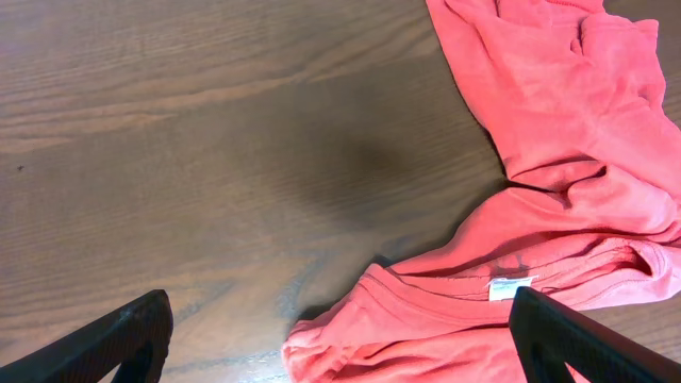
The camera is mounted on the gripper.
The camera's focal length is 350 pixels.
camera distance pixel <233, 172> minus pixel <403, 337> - 0.07 meters
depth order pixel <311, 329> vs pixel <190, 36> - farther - pixel <190, 36>
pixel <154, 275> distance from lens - 0.31 meters
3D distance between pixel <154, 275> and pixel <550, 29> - 0.44 meters
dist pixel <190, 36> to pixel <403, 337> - 0.38 meters
